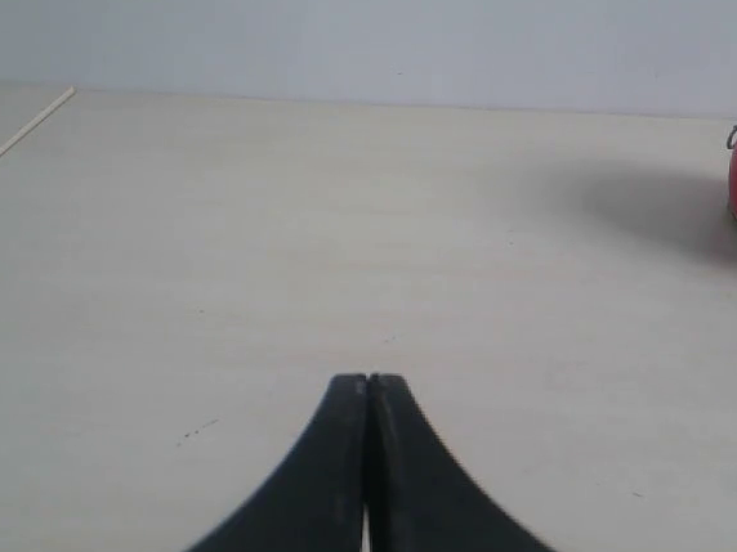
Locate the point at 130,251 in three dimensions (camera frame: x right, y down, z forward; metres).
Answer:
(-0.169, -0.018, 0.453)

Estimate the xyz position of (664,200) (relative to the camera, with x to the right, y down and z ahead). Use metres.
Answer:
(0.243, -0.063, 0.523)

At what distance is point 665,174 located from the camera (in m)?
0.559

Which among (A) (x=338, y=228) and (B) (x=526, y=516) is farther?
(A) (x=338, y=228)

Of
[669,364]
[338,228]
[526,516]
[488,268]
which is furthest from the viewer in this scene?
[338,228]

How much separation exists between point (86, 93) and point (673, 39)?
1.984 feet

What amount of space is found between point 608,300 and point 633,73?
33.1 centimetres

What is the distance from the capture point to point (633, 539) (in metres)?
0.290

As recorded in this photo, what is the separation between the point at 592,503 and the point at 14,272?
0.382m

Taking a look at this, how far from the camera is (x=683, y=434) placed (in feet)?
1.102

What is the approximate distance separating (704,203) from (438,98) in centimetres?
27.8

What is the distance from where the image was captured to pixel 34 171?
21.35 inches

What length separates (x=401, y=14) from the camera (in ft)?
2.010

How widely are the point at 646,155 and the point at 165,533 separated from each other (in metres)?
0.511

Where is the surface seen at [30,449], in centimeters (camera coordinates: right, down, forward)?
(-16.8, 8.6, 32.2)

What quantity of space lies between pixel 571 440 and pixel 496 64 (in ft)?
1.414

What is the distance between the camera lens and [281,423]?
336 mm

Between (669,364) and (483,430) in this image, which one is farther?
(669,364)

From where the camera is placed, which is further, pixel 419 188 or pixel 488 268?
pixel 419 188

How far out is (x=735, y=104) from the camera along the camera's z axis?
657 millimetres

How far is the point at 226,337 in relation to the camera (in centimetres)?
38.6

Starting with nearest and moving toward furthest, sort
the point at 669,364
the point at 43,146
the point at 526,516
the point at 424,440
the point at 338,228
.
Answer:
the point at 424,440
the point at 526,516
the point at 669,364
the point at 338,228
the point at 43,146

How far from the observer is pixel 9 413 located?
0.339 m
